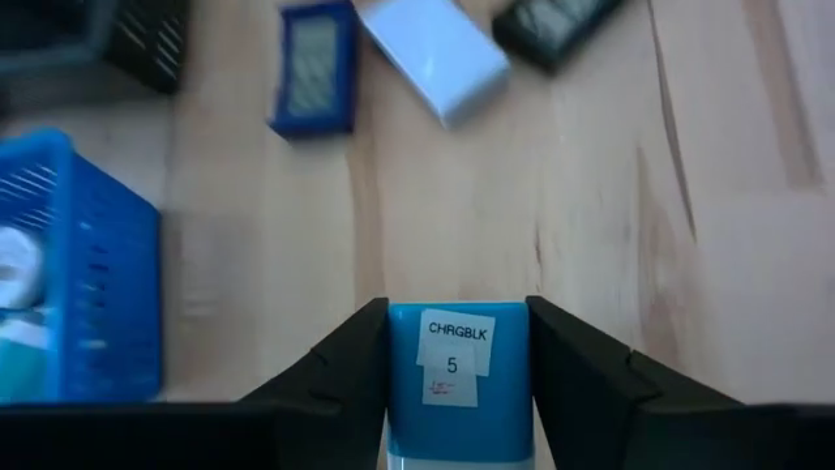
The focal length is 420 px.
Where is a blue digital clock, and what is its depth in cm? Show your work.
Pixel: (317, 89)
Opposite edges: (283, 67), (356, 71)
Apparent size = sqrt((356 - 283)^2 + (71 - 67)^2) = 73 px
Real size: about 3.3 cm
Depth = focal length * real size / apparent size = 420 * 3.3 / 73 = 19.0 cm
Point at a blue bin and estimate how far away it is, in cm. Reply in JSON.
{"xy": [65, 201], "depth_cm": 14.7}
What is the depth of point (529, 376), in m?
0.086
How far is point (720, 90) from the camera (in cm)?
15.8
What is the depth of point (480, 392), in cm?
8.2
